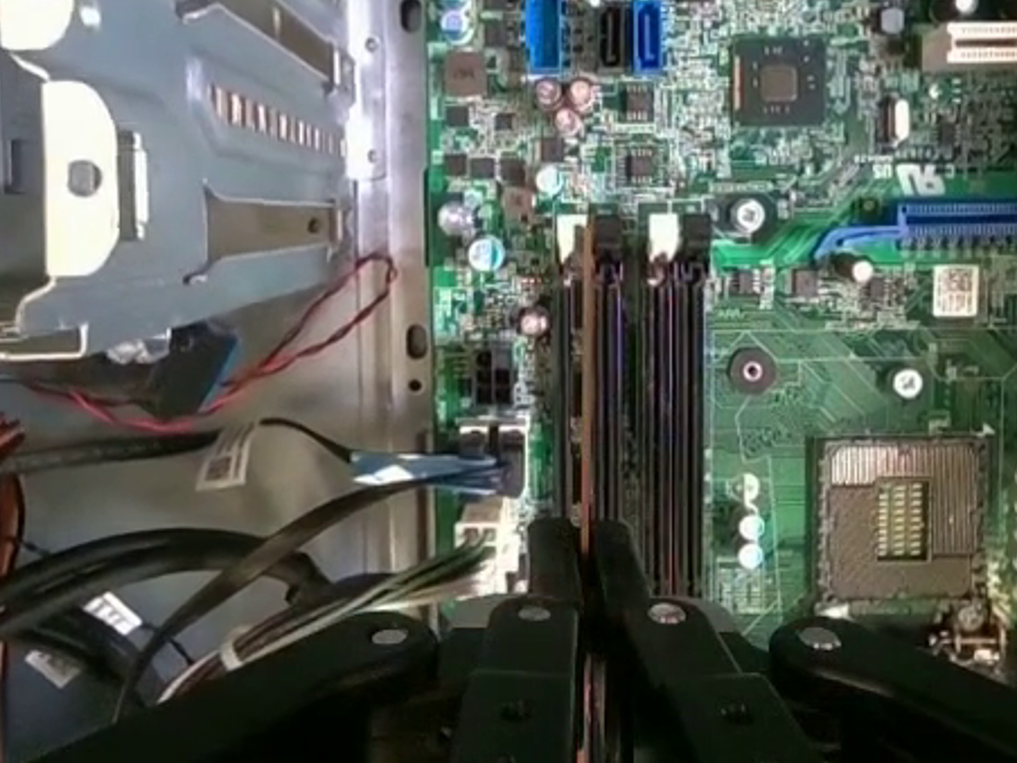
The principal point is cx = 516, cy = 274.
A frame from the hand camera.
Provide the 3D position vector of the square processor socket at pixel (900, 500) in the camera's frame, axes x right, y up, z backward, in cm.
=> (9.7, -5.8, -22.6)
